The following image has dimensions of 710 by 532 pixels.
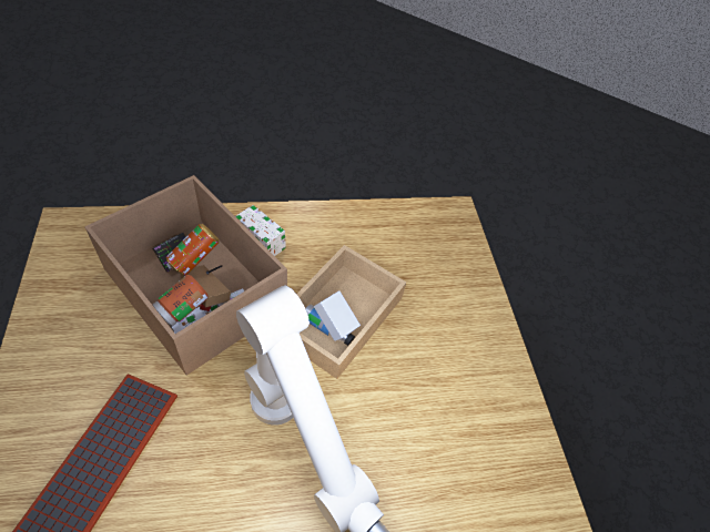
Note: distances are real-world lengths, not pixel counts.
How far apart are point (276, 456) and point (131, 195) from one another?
5.756 ft

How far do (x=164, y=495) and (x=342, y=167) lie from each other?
1942mm

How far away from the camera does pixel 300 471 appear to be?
1.139m

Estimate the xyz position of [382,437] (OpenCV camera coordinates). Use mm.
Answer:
(62, 388, 1201)

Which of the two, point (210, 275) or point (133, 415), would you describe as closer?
point (133, 415)

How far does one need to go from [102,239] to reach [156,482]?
23.79 inches

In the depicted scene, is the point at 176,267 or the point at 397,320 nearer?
the point at 176,267

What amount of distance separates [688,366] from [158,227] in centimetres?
212.1

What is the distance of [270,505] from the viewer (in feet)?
3.581

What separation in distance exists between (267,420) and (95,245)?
0.599m

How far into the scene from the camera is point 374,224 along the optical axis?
159.6 centimetres

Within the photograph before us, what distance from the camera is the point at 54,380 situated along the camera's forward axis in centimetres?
121.0

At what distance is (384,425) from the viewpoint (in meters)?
1.219

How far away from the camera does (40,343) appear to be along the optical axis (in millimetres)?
1263

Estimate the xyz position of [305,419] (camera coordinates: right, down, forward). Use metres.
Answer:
(-0.089, 0.276, 0.952)

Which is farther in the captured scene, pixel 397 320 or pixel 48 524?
pixel 397 320

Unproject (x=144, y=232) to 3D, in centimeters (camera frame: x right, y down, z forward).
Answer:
(-55.9, -9.0, 140.9)

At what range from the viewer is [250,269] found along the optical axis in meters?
1.429

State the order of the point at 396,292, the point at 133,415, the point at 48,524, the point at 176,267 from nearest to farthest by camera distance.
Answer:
the point at 48,524 < the point at 133,415 < the point at 176,267 < the point at 396,292

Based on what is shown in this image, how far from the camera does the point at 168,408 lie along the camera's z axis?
1183 mm

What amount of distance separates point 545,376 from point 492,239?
70.9 centimetres

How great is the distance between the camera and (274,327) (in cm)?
89.3

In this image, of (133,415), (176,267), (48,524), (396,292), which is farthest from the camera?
(396,292)
